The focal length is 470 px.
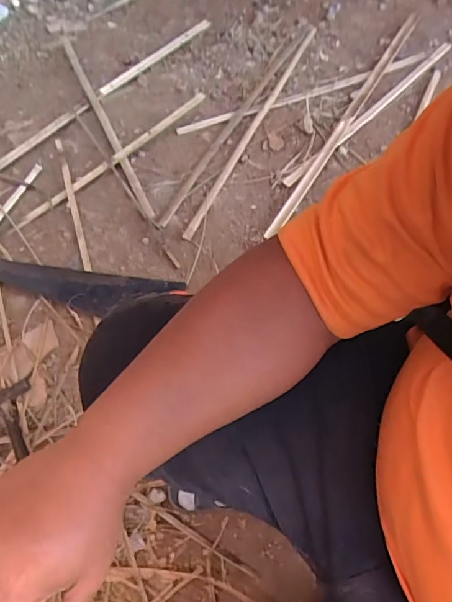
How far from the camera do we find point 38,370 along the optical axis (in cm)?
87.5

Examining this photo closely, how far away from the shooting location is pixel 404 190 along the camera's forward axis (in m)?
0.301

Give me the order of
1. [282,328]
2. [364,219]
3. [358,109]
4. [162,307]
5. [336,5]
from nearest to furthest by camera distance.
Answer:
[364,219] < [282,328] < [162,307] < [358,109] < [336,5]

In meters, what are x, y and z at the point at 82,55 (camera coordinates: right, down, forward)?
(-0.443, -0.760, 1.459)

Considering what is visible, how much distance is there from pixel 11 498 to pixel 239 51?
1.248m

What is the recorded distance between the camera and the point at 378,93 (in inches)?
44.11

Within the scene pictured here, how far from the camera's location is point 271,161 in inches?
41.63

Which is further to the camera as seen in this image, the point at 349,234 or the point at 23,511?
the point at 349,234

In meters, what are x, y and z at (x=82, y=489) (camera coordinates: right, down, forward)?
(-0.090, 0.119, 0.298)

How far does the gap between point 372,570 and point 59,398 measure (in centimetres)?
63.6

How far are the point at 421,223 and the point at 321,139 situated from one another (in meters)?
0.842

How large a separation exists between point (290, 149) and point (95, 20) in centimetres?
92.7

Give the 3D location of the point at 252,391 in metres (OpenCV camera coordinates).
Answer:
(0.020, 0.069, 0.359)

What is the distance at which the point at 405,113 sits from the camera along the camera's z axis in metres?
1.080

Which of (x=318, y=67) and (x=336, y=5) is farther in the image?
(x=336, y=5)

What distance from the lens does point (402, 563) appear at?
348 mm

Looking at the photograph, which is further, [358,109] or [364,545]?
[358,109]

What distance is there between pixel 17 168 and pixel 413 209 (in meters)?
1.088

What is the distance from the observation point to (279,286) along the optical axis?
1.179 feet

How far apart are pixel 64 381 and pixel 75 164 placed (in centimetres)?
53.3

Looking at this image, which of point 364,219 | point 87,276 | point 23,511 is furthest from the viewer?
point 87,276

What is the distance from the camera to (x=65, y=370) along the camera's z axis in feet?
2.853

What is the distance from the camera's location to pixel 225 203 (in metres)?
1.011
